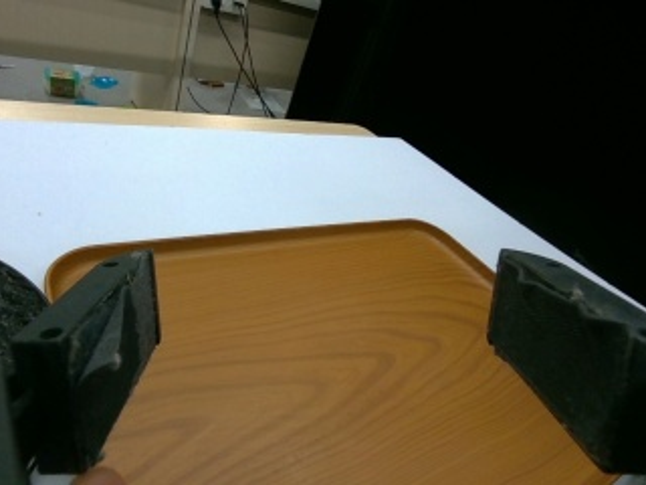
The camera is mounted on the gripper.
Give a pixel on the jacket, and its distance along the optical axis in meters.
jacket not found
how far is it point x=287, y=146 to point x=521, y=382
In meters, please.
0.382 meters
